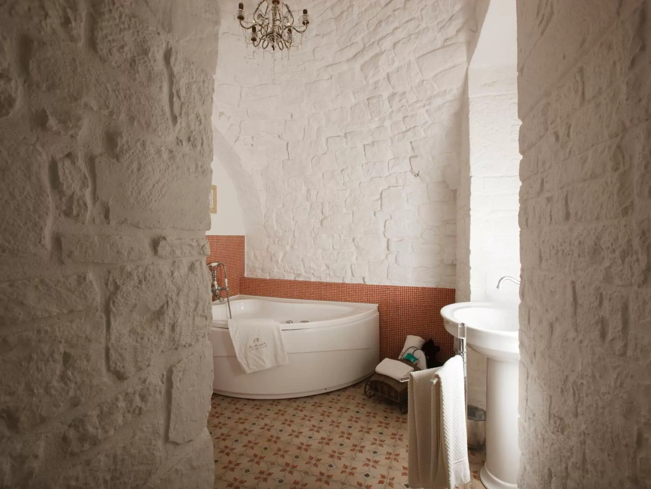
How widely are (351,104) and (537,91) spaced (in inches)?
91.9

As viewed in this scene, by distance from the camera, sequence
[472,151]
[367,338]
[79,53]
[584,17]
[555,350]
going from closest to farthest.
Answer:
1. [79,53]
2. [584,17]
3. [555,350]
4. [472,151]
5. [367,338]

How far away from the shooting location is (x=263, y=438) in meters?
2.47

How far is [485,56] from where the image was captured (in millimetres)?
2694

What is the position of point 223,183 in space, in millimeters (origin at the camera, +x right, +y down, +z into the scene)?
(-1103, -662, 4002)

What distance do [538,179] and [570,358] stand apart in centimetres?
60

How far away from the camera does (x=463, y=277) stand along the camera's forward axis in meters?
3.12

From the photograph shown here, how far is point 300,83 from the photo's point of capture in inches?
135

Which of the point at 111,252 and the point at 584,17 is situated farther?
the point at 584,17

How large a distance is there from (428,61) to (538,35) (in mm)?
1871

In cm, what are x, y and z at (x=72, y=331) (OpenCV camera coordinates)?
(-43, 15, 62)

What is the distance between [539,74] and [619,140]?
595mm

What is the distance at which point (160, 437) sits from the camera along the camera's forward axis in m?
0.81

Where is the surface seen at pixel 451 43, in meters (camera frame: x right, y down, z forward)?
(0.94, -1.50, 2.82)

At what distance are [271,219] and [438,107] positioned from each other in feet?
6.54

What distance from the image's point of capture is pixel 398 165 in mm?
3510

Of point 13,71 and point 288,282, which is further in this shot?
point 288,282

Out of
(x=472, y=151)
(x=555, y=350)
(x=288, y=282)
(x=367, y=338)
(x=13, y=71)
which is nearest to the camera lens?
(x=13, y=71)

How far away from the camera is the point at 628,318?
0.76m

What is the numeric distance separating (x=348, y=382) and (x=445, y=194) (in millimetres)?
1887

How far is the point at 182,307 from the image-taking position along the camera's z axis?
879mm

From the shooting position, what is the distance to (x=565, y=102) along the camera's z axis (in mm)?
1046

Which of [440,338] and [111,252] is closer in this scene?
[111,252]
